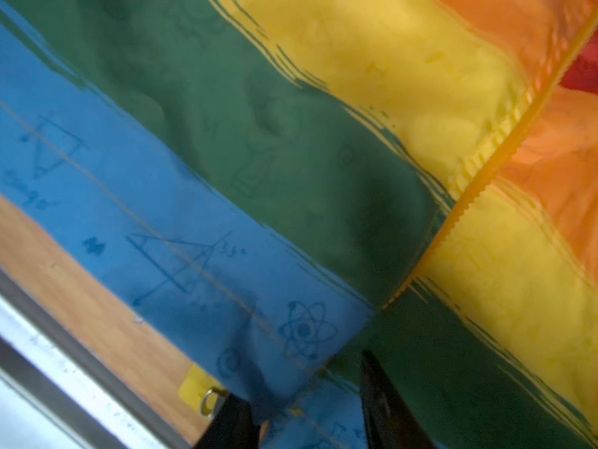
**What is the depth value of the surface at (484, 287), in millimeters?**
113

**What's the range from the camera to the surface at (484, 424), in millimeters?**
114

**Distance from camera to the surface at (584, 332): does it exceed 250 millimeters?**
No

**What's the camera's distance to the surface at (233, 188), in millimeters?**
93

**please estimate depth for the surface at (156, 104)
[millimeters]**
89

